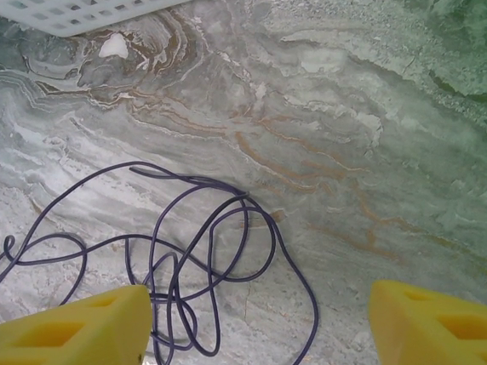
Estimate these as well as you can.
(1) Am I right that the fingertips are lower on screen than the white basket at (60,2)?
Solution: yes
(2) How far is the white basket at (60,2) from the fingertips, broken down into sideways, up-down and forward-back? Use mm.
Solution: left: 103, up: 80 and forward: 127
